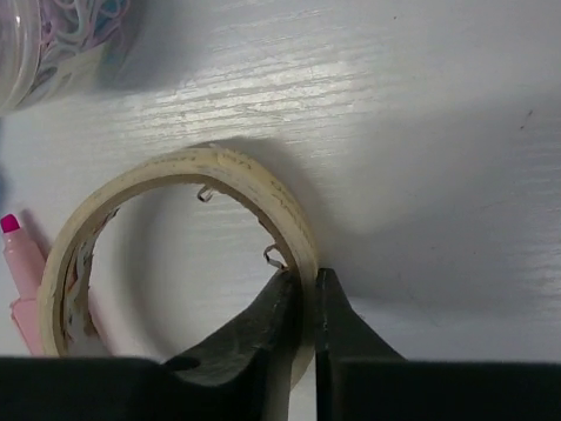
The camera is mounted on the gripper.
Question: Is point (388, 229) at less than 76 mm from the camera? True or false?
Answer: False.

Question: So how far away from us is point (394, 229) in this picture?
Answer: 136 mm.

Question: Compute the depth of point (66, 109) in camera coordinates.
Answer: 158 mm.

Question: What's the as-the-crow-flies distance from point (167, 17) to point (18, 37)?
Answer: 44 mm.

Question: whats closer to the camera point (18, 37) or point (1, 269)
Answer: Point (18, 37).

